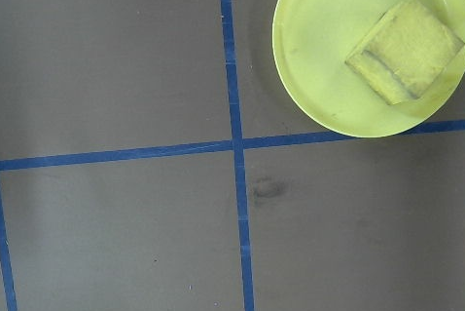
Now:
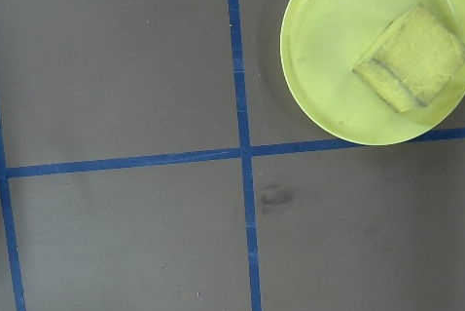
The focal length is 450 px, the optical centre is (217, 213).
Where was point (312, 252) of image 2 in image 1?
[305, 244]
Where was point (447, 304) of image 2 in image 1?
[439, 296]
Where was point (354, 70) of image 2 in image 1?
[346, 62]
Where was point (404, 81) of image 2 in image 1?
[396, 73]
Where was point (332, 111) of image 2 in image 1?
[324, 103]
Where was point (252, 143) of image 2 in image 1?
[244, 136]
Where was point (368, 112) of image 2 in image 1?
[360, 104]
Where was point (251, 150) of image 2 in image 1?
[243, 143]
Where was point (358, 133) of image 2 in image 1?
[350, 125]
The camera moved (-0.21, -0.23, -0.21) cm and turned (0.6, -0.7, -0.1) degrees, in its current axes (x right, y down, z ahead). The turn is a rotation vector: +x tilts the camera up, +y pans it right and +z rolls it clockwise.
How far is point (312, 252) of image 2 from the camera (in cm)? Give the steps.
In image 1: (305, 244)
Lens distortion: small
Without the rotation = (305, 244) rotated by (-0.6, 0.7, 0.1) degrees = (311, 249)
Disparity in y = 249 - 252 = -3 px, too small to triangulate
Depth ≈ 45.4 cm
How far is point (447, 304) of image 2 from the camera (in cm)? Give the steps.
In image 1: (439, 296)
Lens distortion: small
Without the rotation = (439, 296) rotated by (-0.6, 0.7, 0.1) degrees = (446, 302)
Disparity in y = 302 - 304 = -2 px, too small to triangulate
Depth ≈ 46.0 cm
